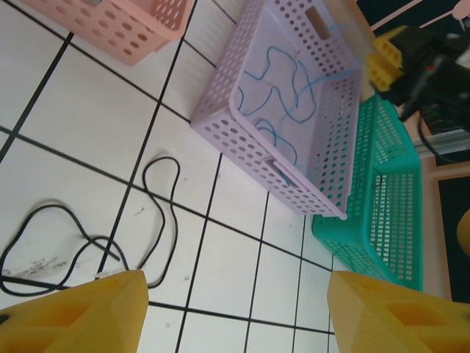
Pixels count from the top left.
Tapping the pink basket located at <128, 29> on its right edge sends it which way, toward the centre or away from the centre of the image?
away from the centre
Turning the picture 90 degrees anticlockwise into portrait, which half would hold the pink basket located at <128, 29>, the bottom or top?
bottom
